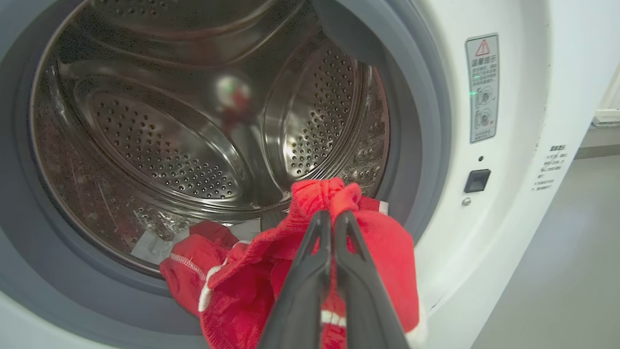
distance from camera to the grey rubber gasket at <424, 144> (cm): 20.5
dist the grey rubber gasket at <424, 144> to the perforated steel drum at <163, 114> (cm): 41.9
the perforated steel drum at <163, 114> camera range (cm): 46.8
